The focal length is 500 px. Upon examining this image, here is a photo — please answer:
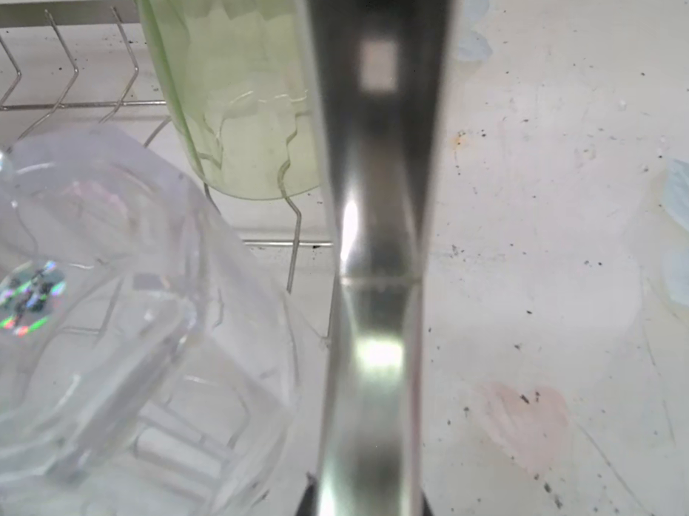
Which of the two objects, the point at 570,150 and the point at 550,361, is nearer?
the point at 550,361

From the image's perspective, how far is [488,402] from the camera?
0.208 metres

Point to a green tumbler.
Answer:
(219, 32)

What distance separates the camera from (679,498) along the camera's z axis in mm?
183

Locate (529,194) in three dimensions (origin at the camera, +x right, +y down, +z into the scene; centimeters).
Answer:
(9.8, -3.2, 25.8)

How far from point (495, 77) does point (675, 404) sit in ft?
0.645

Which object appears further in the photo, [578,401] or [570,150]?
[570,150]

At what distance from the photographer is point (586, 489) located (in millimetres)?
188

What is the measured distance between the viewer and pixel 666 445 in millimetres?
192

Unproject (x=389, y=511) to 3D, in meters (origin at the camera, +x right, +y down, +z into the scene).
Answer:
(0.006, 0.029, 0.063)

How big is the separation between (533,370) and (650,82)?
194 millimetres

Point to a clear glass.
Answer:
[34, 349]

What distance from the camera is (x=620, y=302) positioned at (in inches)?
8.77

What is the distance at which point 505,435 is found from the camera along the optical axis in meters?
0.201

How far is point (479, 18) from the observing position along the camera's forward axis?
336mm

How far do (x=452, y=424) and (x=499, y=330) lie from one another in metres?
0.045

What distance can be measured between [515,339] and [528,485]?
0.055 metres

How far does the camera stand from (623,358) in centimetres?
21.0
